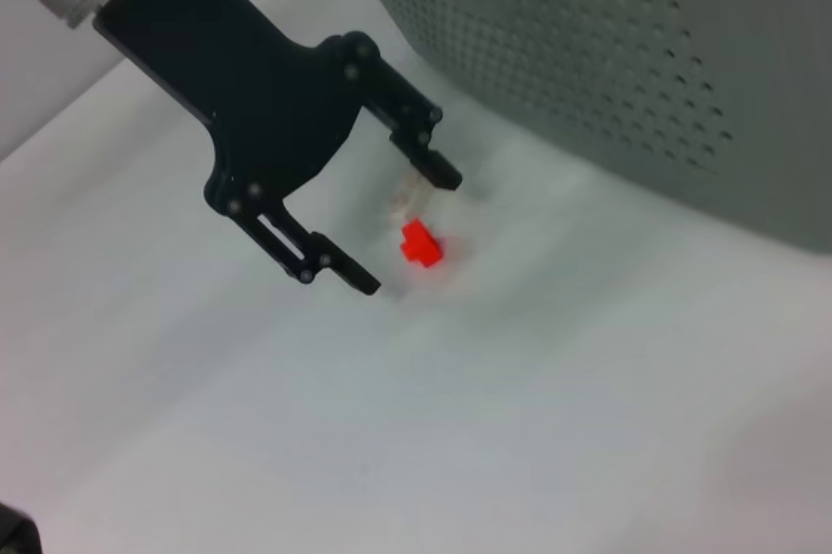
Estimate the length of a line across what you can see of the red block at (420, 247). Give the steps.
Real size: about 2.4 cm
Edge pixels: (402, 226), (435, 265)
Size in pixels = sqrt((435 - 402)^2 + (265 - 226)^2) = 51 px
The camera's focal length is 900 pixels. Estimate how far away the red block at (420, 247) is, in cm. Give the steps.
Depth = focal length * real size / size in pixels = 900 * 2.4 / 51 = 42.4 cm
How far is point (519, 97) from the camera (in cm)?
38.7
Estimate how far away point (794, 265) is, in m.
0.31
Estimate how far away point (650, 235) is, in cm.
34.8
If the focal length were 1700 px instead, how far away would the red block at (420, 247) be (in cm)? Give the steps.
Depth = focal length * real size / size in pixels = 1700 * 2.4 / 51 = 80.0 cm
